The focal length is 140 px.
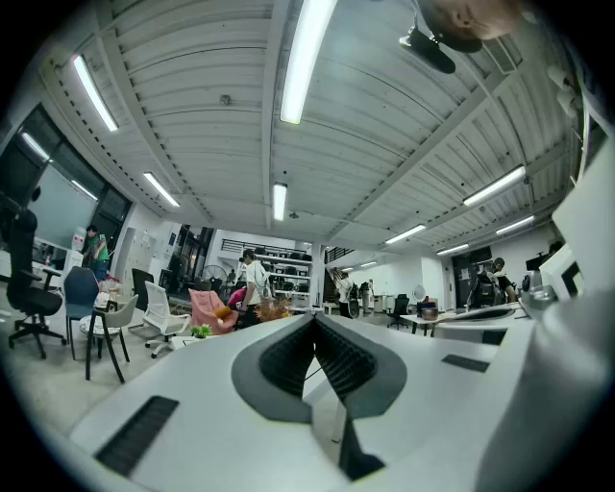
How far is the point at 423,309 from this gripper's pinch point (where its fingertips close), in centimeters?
209.6

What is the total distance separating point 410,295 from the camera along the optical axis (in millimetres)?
4132

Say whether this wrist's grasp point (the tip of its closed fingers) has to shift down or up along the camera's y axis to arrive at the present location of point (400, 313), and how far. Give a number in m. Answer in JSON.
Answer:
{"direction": "down", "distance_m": 2.127}

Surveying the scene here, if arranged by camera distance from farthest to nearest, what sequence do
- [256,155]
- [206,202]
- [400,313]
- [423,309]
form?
[400,313], [206,202], [256,155], [423,309]

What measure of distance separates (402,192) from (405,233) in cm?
113.3

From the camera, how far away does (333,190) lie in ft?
8.30

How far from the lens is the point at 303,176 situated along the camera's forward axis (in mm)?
2241

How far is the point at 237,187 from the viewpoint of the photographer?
256.3 centimetres

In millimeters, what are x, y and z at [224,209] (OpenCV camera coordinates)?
(-2169, -913, 3301)

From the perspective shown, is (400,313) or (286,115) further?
(400,313)

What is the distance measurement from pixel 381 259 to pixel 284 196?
14.501 ft

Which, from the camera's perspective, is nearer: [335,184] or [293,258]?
[335,184]

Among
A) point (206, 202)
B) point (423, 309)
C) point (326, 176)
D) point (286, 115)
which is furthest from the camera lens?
point (206, 202)

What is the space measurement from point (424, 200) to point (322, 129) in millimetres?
2399

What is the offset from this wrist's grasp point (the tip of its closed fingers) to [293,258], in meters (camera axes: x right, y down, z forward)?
(-0.475, 0.334, 3.895)

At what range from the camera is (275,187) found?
201.2 centimetres

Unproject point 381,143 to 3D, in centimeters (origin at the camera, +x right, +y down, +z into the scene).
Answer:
(90.3, -130.0, 152.8)

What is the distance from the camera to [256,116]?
1.29 m

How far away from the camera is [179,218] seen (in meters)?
3.45

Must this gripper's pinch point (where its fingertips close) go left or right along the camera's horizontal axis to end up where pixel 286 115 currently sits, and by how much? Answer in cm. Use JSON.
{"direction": "left", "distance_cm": 21.8}

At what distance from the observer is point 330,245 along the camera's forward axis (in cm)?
452.8

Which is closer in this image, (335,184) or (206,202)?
(335,184)

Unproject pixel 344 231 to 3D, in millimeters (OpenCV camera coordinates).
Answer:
(974, -400, 4062)

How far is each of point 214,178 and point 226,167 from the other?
1.434ft

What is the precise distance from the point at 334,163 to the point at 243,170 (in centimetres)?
147.8

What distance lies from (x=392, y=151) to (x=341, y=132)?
74.6cm

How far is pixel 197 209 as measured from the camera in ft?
9.96
